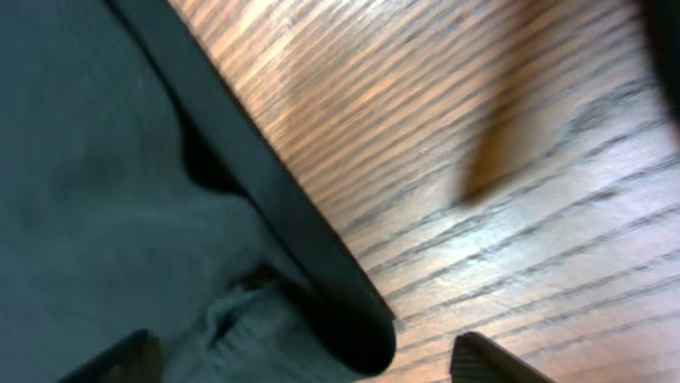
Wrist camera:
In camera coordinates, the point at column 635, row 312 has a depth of 12 centimetres.
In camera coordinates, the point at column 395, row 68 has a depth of 10 centimetres.
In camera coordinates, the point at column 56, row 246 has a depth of 17 centimetres.
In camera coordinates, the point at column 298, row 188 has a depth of 12 centimetres.
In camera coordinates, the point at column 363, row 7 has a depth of 10 centimetres.
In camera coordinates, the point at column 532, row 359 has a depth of 14 centimetres.
